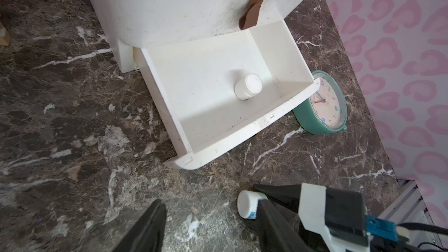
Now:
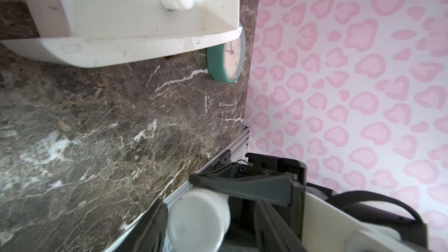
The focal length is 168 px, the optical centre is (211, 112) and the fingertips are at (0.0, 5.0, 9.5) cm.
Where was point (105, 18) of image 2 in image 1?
[206, 127]
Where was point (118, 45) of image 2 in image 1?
[211, 147]
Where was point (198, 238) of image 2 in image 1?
out of view
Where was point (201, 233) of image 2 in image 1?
out of view
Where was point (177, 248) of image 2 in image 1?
out of view
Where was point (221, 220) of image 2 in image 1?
out of view
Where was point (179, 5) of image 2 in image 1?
[251, 94]
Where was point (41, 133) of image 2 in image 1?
[183, 217]
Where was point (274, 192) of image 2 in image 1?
out of view
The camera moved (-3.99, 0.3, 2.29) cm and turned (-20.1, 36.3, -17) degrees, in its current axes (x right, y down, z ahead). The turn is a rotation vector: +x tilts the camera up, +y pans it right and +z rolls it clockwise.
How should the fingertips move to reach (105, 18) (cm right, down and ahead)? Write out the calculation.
Same point in image 1: (206, 127)
Lens distortion: small
Without the rotation = (206, 127) rotated by (20.1, -36.3, 17) degrees = (82, 38)
Shift in x = 82 - 105 = -23 px
Pixels from centre = 82 - 211 = -129 px
Depth = (focal length × move right - pixels from centre × move ahead) / shift = (168 × (-3.99) - (-129) × 2.29) / (-23) = (-670.32 - (-295.41)) / (-23) = -374.91 / (-23) = 16.3 cm
Right of the camera ≈ -10.3 cm
Down from the camera ≈ -8.6 cm
From the fingertips = (right, down, depth) - fingertips = (-10.3, -8.6, 16.3) - (0.0, 5.0, 9.5) = (-10.3, -13.6, 6.8) cm
Between the fingers? no
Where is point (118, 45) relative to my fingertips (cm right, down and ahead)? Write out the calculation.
Same point in image 1: (211, 147)
Lens distortion: small
Without the rotation = (211, 147) rotated by (20.1, -36.3, 17) degrees = (85, 66)
Shift in x = 85 - 118 = -33 px
Pixels from centre = 85 - 211 = -126 px
Depth = (focal length × move right - pixels from centre × move ahead) / shift = (168 × (-3.99) - (-126) × 2.29) / (-33) = (-670.32 - (-288.54)) / (-33) = -381.78 / (-33) = 11.6 cm
Right of the camera ≈ -6.5 cm
Down from the camera ≈ -4.4 cm
From the fingertips = (right, down, depth) - fingertips = (-6.5, -4.4, 11.6) - (0.0, 5.0, 9.5) = (-6.5, -9.4, 2.1) cm
Between the fingers? no
